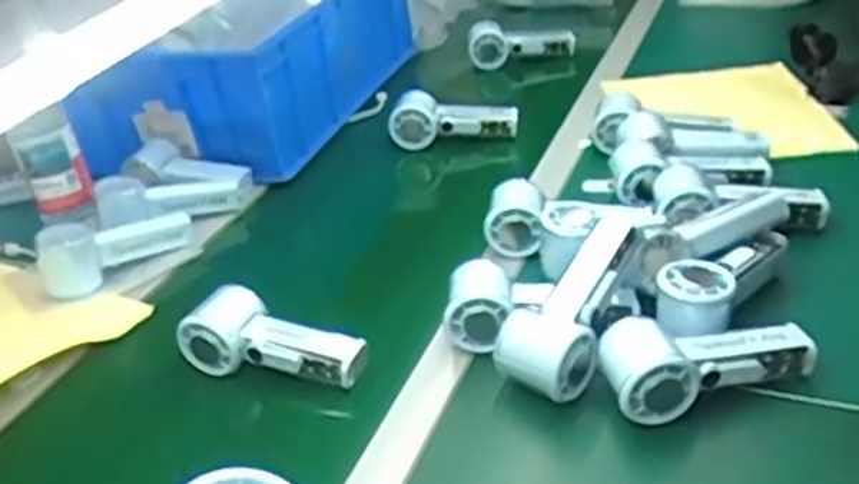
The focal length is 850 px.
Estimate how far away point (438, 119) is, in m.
1.026
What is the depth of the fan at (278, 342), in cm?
70.0
